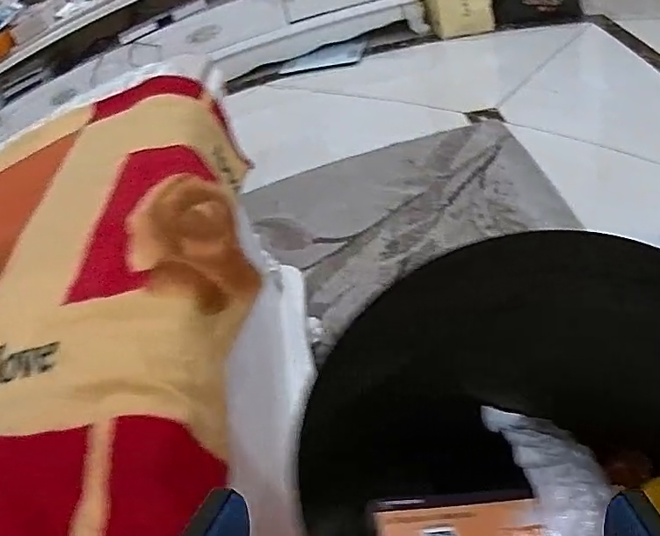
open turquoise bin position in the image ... Open turquoise bin not visible.
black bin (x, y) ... column 554, row 294
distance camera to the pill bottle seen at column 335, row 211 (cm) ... Not visible.
